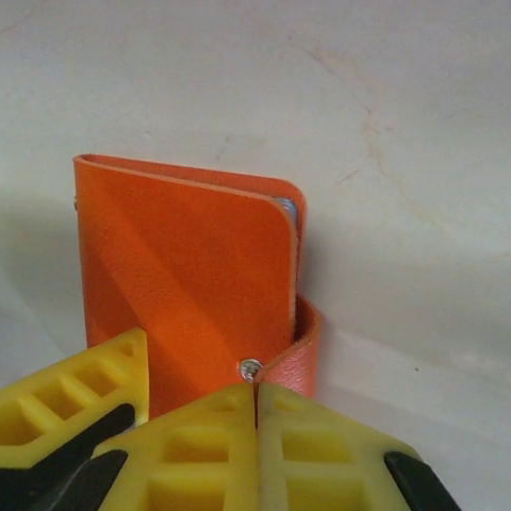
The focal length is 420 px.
Projected onto the approach axis, the distance from the fingertips to the orange wallet at (192, 250) comes to 2.9 cm.
To center the orange wallet at (192, 250) on the tool axis, the gripper moves 1.7 cm to the left and 2.4 cm up.
